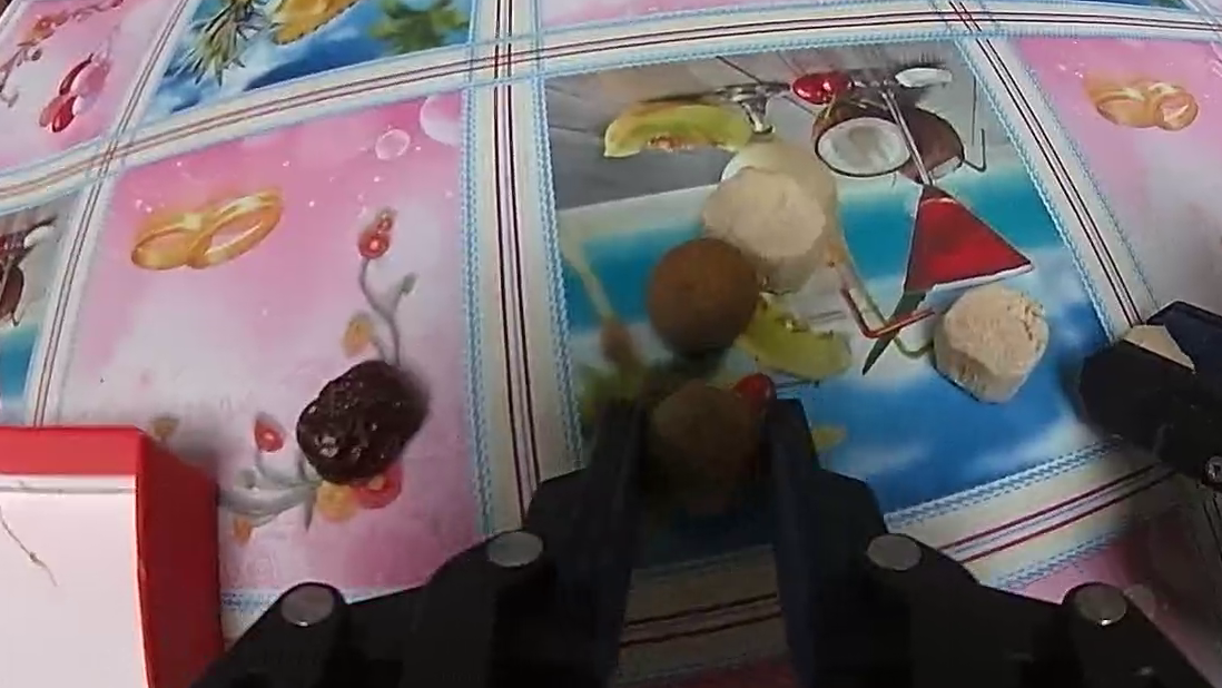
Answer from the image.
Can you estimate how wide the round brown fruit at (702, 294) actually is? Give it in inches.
0.9 in
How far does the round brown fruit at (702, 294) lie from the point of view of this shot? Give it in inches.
5.0 in
